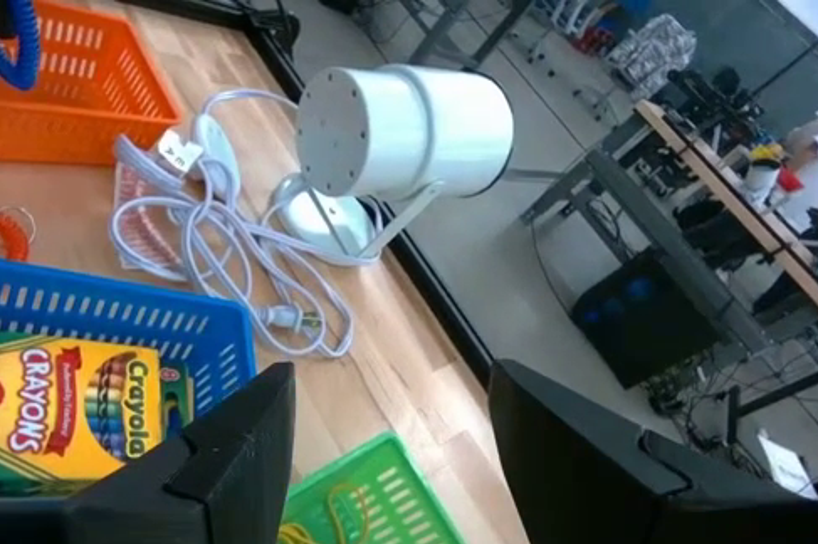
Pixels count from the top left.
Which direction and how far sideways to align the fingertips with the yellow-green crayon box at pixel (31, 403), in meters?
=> Left 0.153 m.
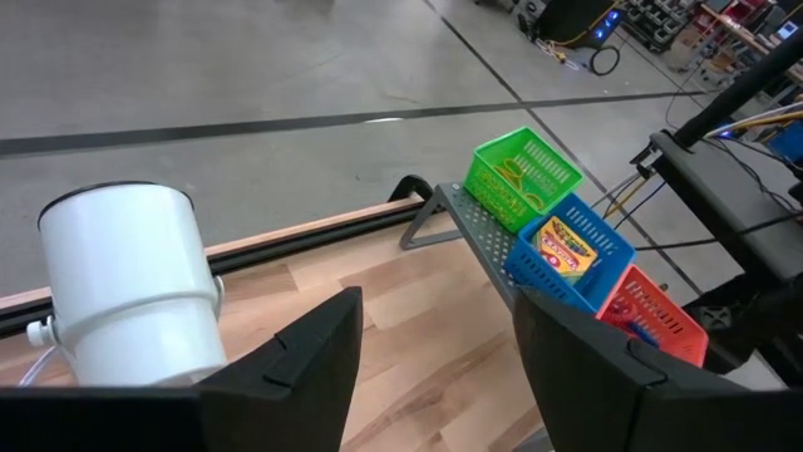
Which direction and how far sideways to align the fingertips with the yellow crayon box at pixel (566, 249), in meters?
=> Right 0.180 m.
